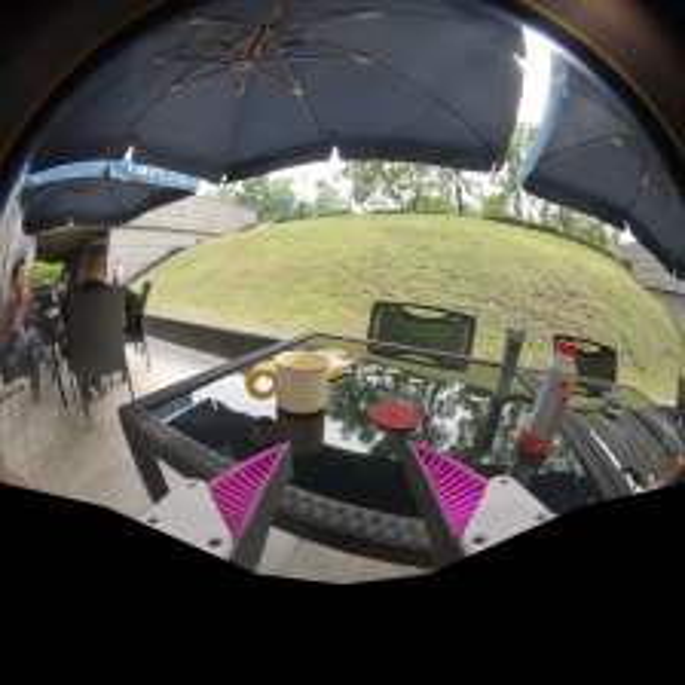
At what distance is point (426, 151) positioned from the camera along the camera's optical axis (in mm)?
1532

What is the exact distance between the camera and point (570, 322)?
2.779 metres

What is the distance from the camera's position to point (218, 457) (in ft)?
0.906

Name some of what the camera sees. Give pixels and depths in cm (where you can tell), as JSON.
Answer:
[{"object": "dark glass-topped wicker table", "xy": [307, 466]}, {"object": "grassy slope", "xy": [399, 261], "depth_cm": 406.6}, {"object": "person sits", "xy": [16, 322]}, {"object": "yellow handle", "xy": [252, 389], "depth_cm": 41.2}, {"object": "red band", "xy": [536, 444]}]

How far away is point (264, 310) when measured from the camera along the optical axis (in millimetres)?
3789

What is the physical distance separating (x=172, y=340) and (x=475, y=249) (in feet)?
16.287

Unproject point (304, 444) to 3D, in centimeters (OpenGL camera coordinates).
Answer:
(-5.2, -13.9, -34.2)

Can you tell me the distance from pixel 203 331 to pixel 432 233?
13.398 ft

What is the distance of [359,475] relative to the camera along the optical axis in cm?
28.9

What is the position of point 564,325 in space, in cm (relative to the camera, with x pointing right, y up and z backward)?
(311.5, 22.8, -277.3)

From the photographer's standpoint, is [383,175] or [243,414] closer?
[243,414]

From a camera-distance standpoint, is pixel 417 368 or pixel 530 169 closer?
pixel 417 368

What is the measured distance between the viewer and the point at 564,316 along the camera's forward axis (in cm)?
286.9

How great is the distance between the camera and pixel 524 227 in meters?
3.936

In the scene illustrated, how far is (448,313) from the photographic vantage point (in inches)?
45.18

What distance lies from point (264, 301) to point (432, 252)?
2832 millimetres

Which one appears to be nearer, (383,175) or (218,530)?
(218,530)

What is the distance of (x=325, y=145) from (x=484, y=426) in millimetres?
2284
